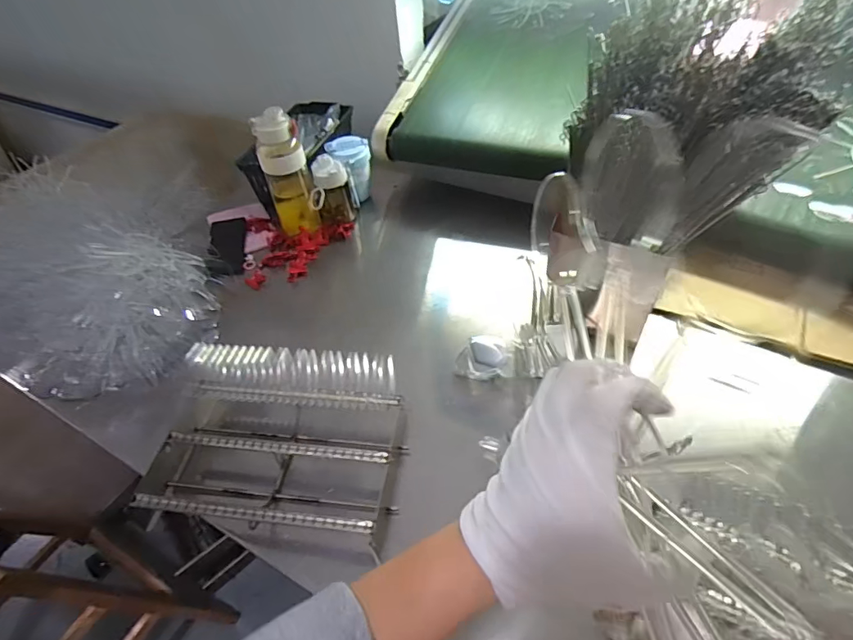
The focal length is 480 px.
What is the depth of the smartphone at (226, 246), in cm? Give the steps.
Opposite edges: (228, 219), (227, 275)
True size across the line of sight ≈ 12.0 cm
Apparent size = √((228 - 227)² + (275 - 219)²) = 56 px
Distance from the camera = focal length · true size / apparent size = 480 · 12.0 / 56 = 102.9 cm
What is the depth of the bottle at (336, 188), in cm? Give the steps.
Opposite edges: (321, 154), (338, 224)
True size across the line of sight ≈ 15.6 cm
Apparent size = √((338 - 321)² + (224 - 154)²) = 72 px
Distance from the camera = focal length · true size / apparent size = 480 · 15.6 / 72 = 104.0 cm
